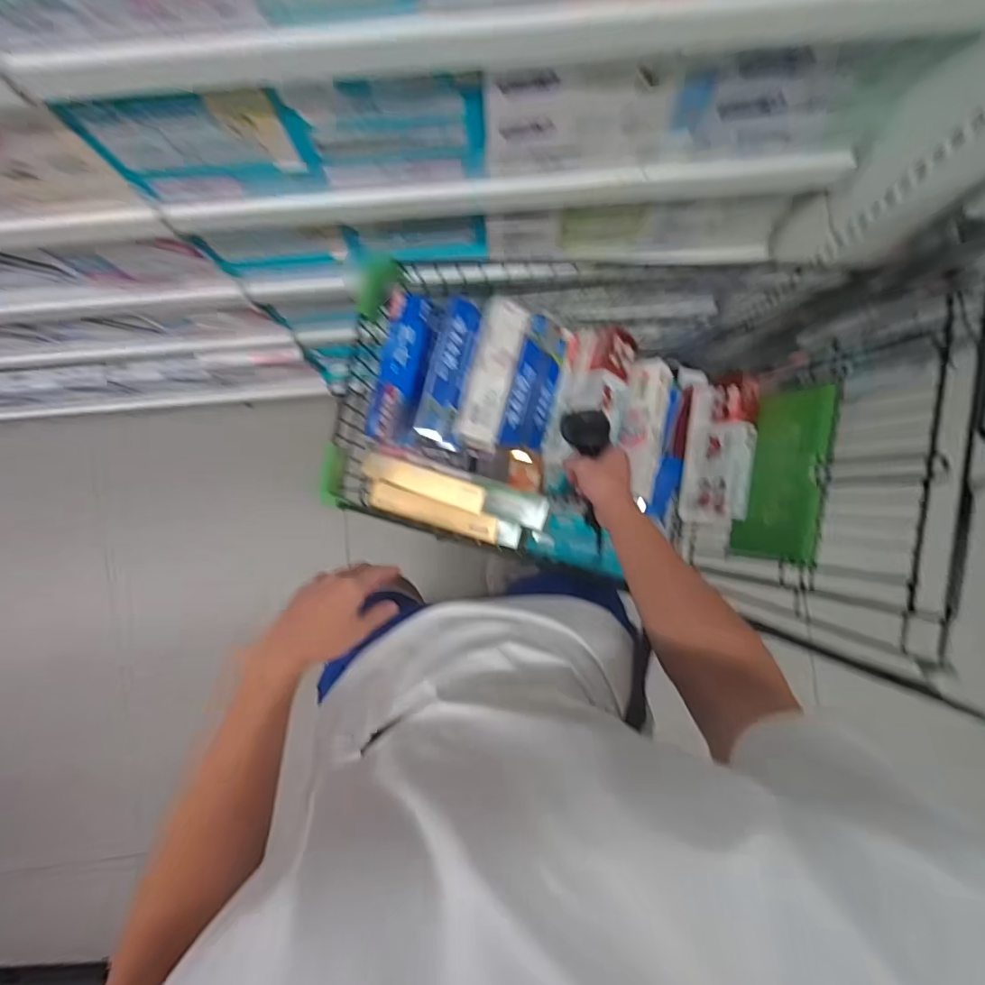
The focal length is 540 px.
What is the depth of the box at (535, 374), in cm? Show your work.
Opposite edges: (551, 319), (519, 449)
Physical size ≈ 20.5 cm
Apparent size = √((551 - 519)² + (449 - 319)²) = 134 px
Distance from the camera = focal length × physical size / apparent size = 540 × 20.5 / 134 = 82.6 cm
